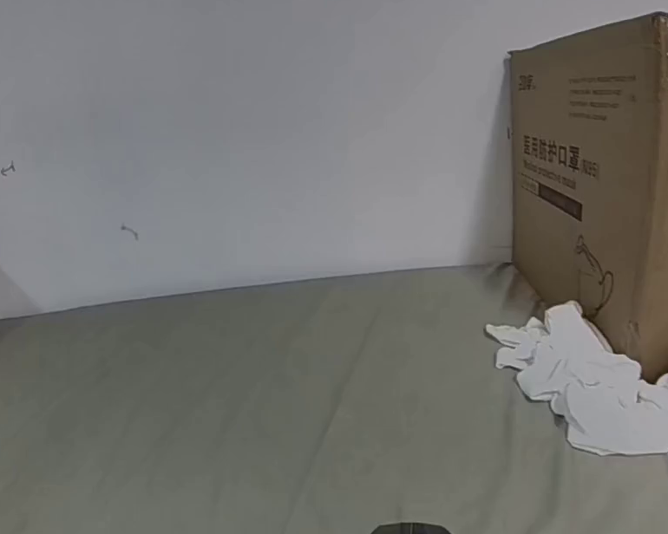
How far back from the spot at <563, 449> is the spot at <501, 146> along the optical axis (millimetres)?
591 millimeters
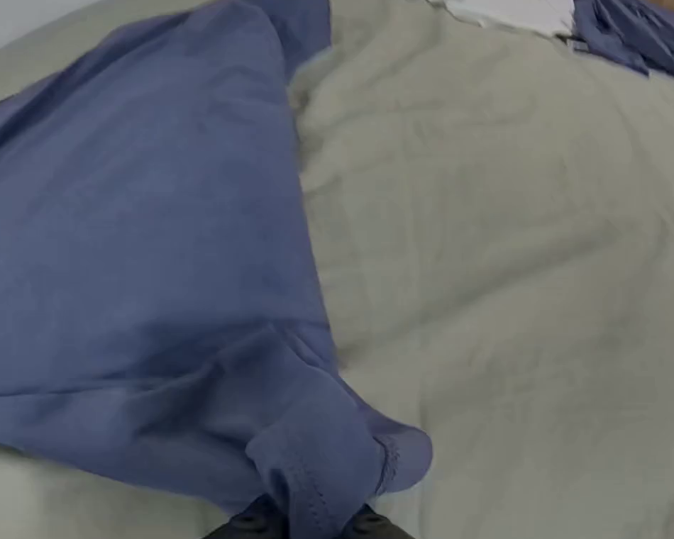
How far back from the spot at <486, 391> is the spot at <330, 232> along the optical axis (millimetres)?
51 millimeters
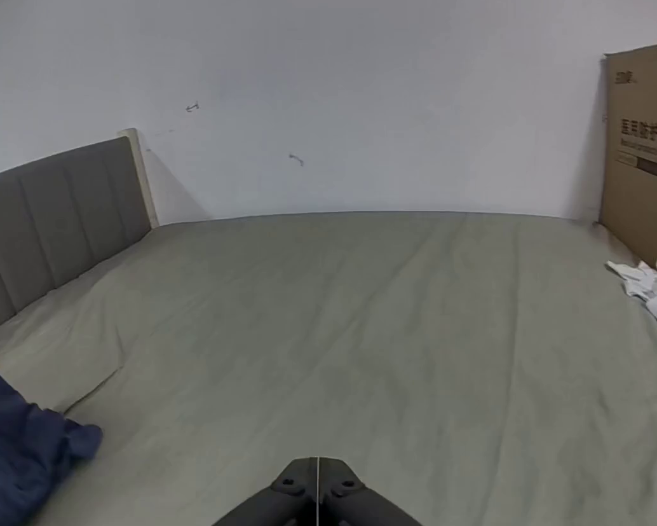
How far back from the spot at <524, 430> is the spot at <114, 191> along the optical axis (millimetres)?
771 millimeters
